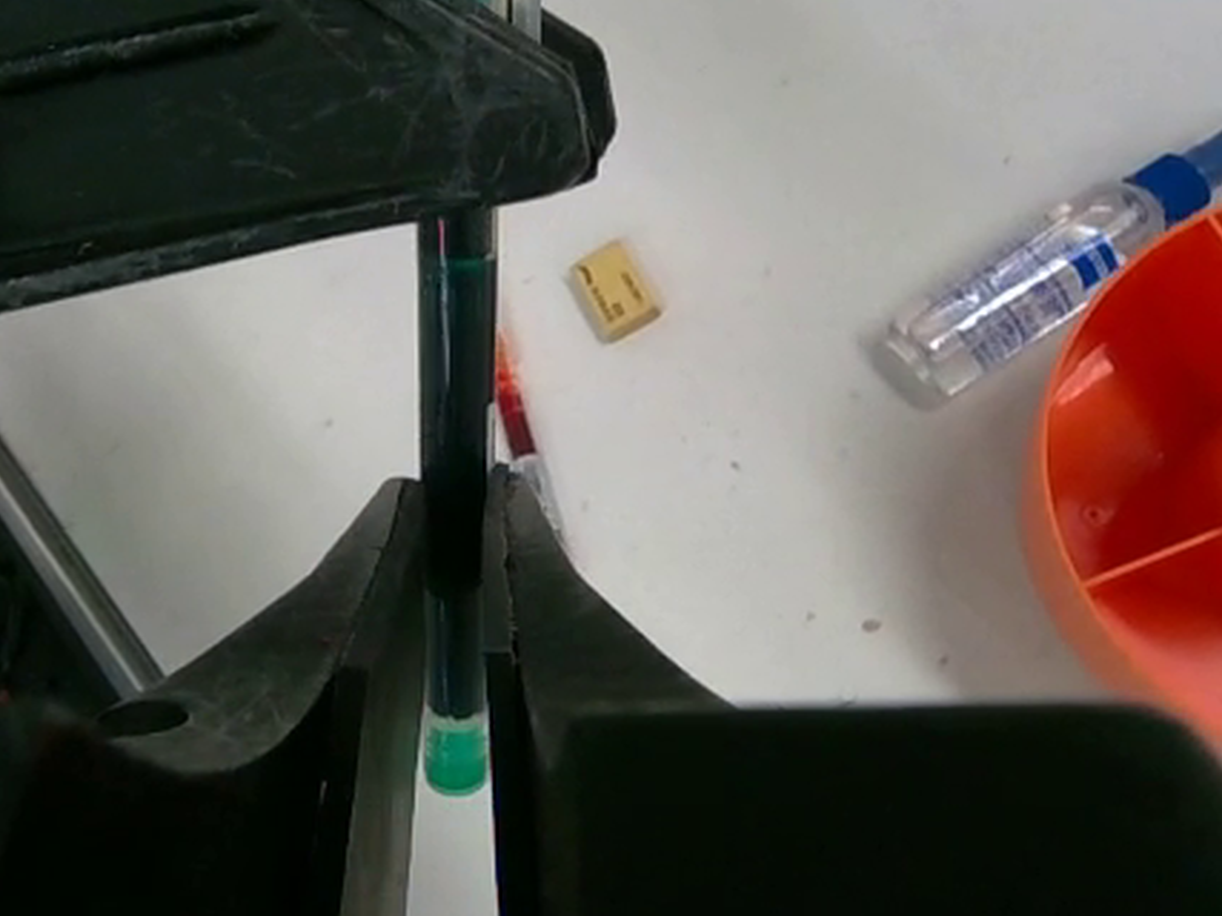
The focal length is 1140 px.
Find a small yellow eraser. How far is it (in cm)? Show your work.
Pixel: (619, 301)
Edges: (596, 253), (634, 330)
Span in the image = √((634 − 596)² + (330 − 253)²) = 86 px
Real span ≈ 3.4 cm
Depth = focal length × real span / span in the image = 1140 × 3.4 / 86 = 45.1 cm
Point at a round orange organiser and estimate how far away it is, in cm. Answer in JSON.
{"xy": [1217, 490], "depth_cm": 28.0}
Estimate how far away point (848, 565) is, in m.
0.379
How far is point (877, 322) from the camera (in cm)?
40.0
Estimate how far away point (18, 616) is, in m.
0.464
